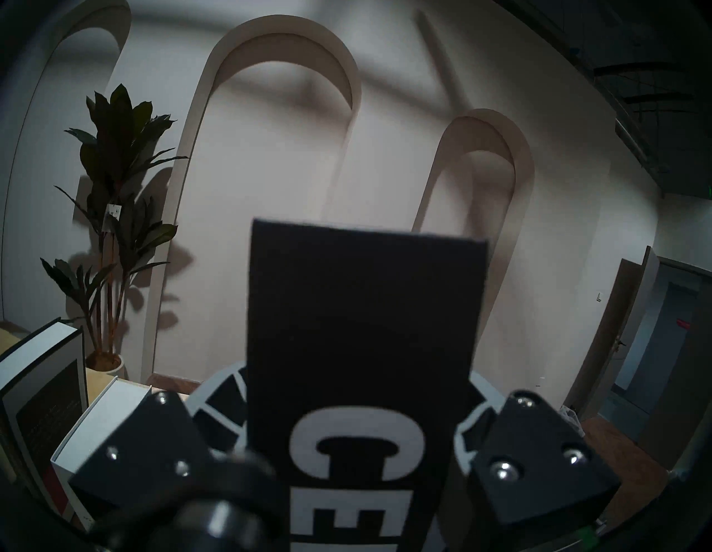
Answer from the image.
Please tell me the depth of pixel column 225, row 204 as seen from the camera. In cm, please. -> Maybe 147.8 centimetres.
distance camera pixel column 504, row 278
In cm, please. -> It's about 178.2 centimetres away.
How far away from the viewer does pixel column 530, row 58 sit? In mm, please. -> It's roughly 1480 millimetres from the lens.
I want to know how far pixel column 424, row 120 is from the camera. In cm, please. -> About 142.8 centimetres.
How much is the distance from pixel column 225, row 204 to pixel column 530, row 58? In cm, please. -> roughly 221.0 centimetres
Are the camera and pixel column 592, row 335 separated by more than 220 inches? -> Nope
